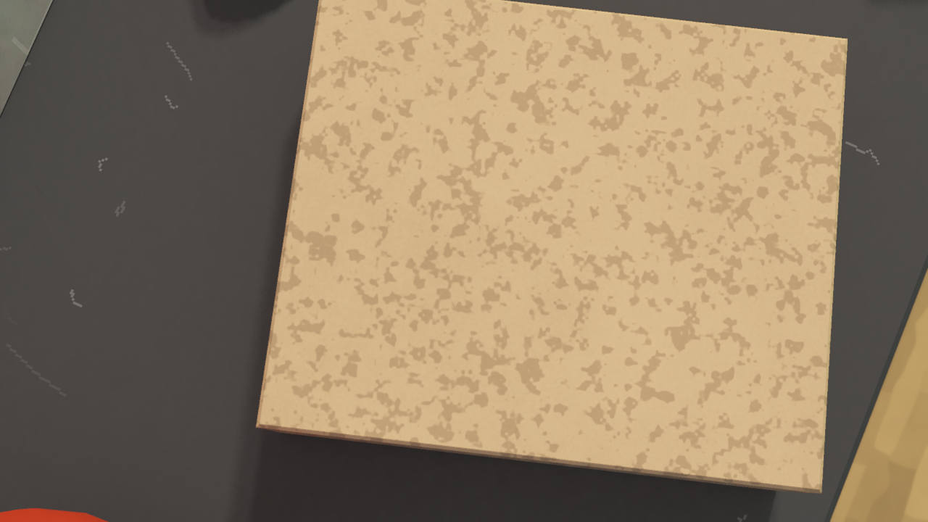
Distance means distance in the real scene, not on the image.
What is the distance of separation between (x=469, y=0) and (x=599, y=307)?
7.7 centimetres

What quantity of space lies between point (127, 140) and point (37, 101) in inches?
1.04

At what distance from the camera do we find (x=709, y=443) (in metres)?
0.247

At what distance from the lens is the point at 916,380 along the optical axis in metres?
1.199

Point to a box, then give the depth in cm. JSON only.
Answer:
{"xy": [562, 240], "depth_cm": 25.5}

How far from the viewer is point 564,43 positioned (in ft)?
0.863

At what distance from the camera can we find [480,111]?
26.0cm

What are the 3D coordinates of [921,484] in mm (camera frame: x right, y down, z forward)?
(473, 232, 1180)

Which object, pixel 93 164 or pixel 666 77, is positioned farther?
pixel 93 164

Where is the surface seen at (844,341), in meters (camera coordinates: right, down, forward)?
(0.096, 0.020, 0.287)

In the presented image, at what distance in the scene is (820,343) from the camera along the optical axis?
251 millimetres

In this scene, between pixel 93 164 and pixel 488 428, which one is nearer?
pixel 488 428

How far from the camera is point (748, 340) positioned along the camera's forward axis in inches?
9.88

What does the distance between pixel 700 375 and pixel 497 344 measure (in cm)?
4.5

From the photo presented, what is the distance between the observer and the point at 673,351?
25.0 centimetres

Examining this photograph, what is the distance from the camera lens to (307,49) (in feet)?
0.985

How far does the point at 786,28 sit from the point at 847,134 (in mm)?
32

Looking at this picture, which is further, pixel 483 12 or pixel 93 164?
pixel 93 164
